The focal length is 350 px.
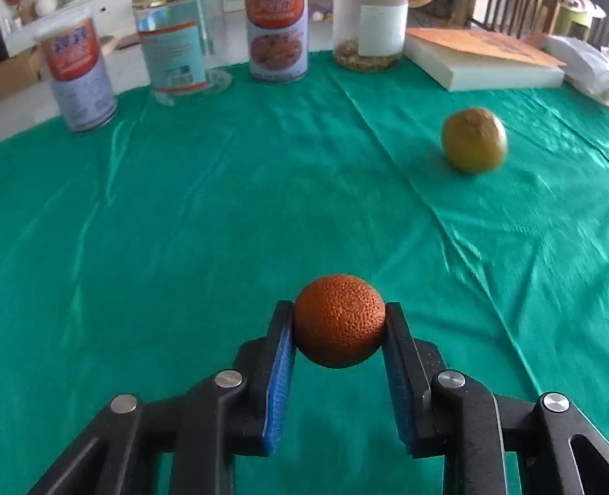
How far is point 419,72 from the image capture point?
1.149 ft

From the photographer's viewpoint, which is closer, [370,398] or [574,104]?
[370,398]

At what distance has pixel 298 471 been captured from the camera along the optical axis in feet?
0.440

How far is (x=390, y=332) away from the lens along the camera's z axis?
0.096 meters

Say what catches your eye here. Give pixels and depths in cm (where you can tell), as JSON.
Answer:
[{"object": "small orange tangerine", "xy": [338, 319], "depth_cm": 10.1}, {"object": "green tablecloth", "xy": [169, 232], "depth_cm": 21.8}, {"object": "larger yellow-green citrus fruit", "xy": [473, 140], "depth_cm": 21.7}, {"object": "clear black-lidded jar", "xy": [369, 15]}, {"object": "thick book", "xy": [483, 60], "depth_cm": 31.9}, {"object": "red-and-white labelled can", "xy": [75, 73], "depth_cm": 25.2}]

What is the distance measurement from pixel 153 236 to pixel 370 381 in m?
0.159

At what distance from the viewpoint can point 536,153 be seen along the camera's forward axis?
0.260m

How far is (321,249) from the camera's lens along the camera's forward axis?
0.206 m

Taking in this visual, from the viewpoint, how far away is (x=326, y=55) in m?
0.376

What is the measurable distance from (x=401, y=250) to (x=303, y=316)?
11.6 cm

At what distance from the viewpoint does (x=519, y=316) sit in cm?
17.1

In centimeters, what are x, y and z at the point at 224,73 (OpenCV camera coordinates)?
(-8.6, -17.6, 32.5)

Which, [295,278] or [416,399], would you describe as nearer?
[416,399]

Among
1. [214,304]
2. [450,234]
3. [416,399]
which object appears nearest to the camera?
[416,399]

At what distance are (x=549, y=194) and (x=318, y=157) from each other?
18.7 cm

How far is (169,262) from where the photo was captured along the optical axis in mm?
204

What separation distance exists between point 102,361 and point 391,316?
0.157 meters

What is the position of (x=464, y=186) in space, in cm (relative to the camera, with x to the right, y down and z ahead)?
(11.6, -4.3, 23.4)
